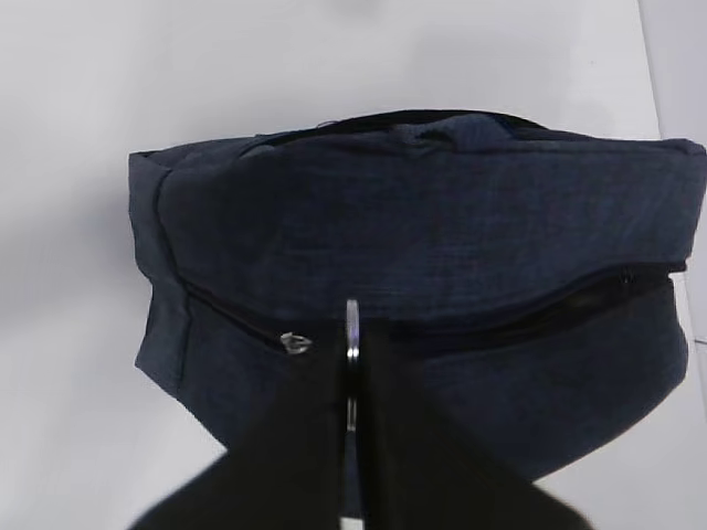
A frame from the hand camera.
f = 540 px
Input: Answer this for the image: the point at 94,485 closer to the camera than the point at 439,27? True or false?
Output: true
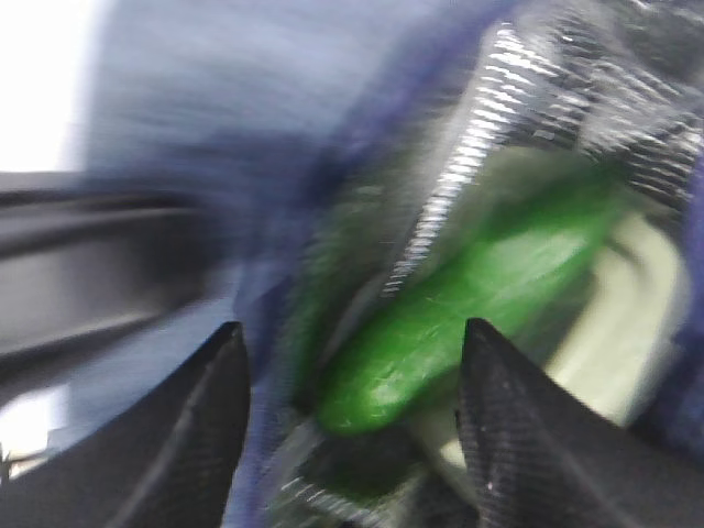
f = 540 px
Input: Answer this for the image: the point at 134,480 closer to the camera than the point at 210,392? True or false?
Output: true
